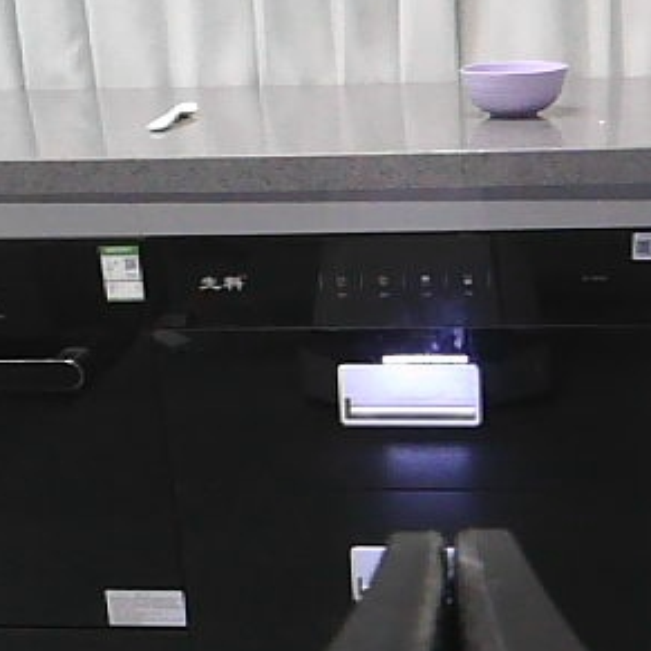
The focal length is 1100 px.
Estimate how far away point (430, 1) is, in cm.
169.5
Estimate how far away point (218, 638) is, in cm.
139.2
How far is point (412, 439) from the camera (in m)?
1.270
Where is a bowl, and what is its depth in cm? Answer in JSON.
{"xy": [506, 90], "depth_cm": 129.8}
